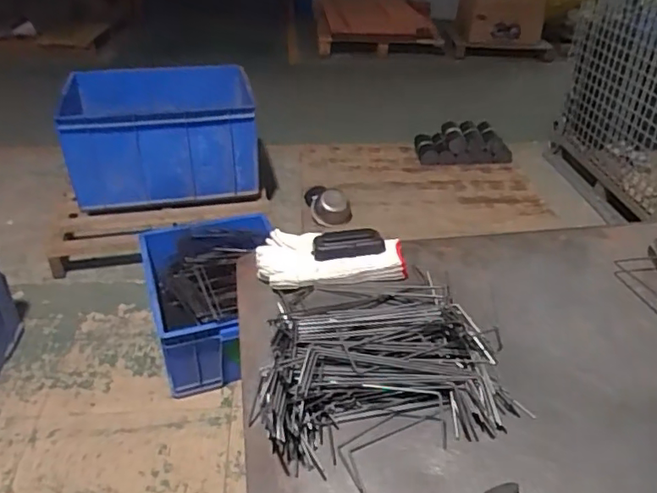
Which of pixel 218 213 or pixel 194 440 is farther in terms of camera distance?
pixel 218 213

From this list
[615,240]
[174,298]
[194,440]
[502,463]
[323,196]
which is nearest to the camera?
[502,463]

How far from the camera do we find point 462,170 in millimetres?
2522

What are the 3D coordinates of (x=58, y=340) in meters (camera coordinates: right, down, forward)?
(-0.813, 0.282, 1.767)

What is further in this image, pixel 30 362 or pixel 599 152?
pixel 599 152

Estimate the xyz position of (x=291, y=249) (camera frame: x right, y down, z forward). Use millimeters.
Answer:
(-55, 4, 870)

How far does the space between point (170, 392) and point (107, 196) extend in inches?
42.91

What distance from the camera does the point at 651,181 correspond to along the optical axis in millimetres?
2288

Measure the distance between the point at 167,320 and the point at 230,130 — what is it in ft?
2.614

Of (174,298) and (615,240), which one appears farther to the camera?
(174,298)

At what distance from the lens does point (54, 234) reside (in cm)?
212.9

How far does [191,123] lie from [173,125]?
7.3cm

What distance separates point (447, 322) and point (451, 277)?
0.164 meters

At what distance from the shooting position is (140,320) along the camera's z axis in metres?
1.872

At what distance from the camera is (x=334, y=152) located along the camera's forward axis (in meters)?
2.623

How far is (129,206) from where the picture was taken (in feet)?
7.093

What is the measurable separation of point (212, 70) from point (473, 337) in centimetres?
192.5

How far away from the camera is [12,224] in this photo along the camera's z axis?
2.237 meters

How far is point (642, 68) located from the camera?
7.036 feet

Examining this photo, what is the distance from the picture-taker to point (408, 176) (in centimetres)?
245.9

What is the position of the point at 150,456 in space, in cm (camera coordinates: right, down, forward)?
(-43.7, 51.6, 142.9)

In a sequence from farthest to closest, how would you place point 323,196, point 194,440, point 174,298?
point 323,196 > point 174,298 > point 194,440

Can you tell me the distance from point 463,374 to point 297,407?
0.616ft
